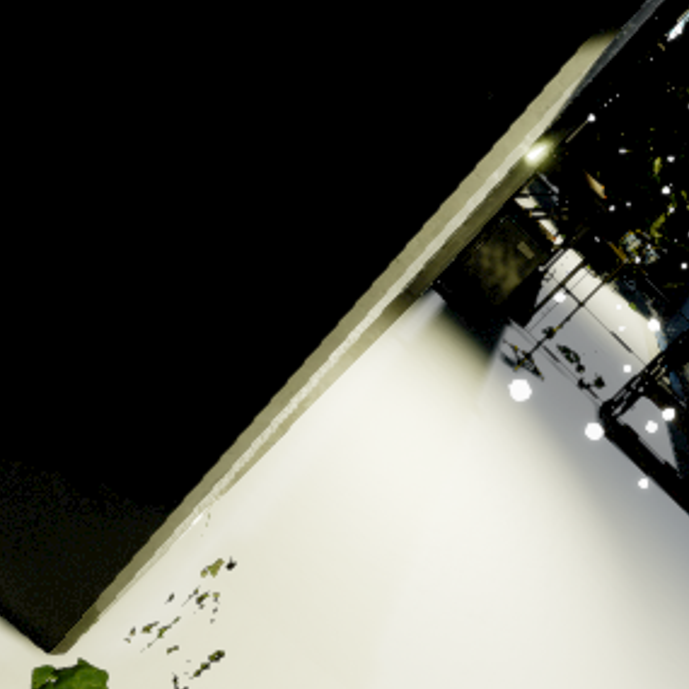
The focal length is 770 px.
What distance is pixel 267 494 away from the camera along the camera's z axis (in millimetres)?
5584

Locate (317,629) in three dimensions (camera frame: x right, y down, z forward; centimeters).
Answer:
(-15, 182, 488)

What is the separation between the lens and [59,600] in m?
3.43

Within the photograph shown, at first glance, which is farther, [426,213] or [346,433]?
[346,433]

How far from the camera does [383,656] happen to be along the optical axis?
5.07m

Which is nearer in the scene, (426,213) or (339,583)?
(426,213)

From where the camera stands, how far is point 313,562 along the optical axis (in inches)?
211

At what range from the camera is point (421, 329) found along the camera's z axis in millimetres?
10195

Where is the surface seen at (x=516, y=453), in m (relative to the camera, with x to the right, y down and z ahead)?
(2.13, 1.35, 9.19)

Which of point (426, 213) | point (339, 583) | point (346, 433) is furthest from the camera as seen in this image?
point (346, 433)

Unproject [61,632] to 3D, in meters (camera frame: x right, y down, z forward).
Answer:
(-1.20, 1.26, 3.47)

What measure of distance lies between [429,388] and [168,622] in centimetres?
532

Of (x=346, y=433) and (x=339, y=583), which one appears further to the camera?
(x=346, y=433)

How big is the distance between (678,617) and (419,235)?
26.6 ft

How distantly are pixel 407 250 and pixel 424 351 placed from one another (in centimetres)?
717

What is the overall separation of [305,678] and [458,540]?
2.77 metres

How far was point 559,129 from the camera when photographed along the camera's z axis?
974 cm

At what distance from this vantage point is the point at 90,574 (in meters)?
3.33

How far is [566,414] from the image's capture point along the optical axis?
11.7 meters

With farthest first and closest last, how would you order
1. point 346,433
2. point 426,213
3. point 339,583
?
point 346,433
point 339,583
point 426,213

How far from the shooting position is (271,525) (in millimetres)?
5367

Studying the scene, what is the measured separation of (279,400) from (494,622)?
4.21 m

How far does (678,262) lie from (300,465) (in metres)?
23.7
